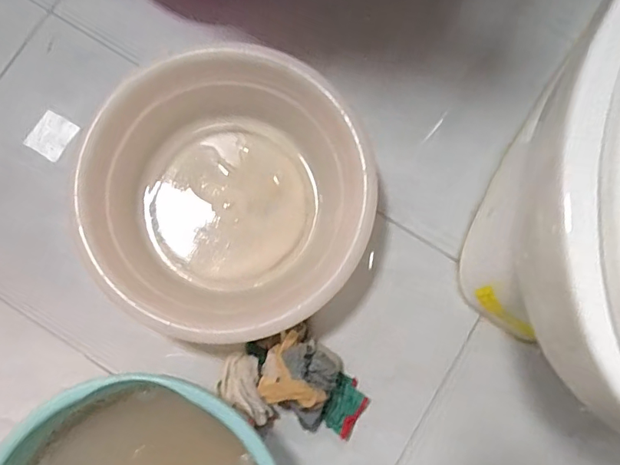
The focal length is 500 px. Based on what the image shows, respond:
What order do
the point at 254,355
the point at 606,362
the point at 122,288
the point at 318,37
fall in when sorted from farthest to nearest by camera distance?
the point at 318,37
the point at 254,355
the point at 122,288
the point at 606,362

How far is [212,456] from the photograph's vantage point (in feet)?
2.028

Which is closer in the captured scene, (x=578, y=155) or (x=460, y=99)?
(x=578, y=155)

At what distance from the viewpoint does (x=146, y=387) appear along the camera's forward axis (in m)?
0.609

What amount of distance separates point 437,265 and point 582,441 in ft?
1.024

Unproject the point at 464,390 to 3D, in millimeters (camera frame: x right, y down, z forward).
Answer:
(219, 224, 733)

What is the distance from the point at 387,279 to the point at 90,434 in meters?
0.446

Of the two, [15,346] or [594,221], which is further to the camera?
[15,346]

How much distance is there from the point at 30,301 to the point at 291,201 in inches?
16.14

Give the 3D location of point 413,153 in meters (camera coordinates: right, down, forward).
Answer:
(0.159, -0.121, 0.788)

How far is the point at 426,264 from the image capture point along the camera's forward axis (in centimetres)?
75.1

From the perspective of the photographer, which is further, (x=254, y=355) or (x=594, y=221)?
(x=254, y=355)

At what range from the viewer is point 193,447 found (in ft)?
2.027

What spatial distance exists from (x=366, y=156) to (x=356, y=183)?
0.117 ft

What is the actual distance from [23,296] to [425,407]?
600mm

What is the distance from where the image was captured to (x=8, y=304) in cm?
71.8

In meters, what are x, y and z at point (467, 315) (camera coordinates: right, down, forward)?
(0.225, 0.119, 0.738)

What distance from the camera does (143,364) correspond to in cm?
73.6

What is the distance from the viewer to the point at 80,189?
2.030 ft

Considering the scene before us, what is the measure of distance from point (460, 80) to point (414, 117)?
101 mm

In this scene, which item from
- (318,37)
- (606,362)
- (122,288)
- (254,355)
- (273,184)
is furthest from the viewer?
(318,37)

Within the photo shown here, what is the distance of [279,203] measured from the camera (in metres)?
0.747

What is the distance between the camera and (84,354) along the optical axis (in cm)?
75.3
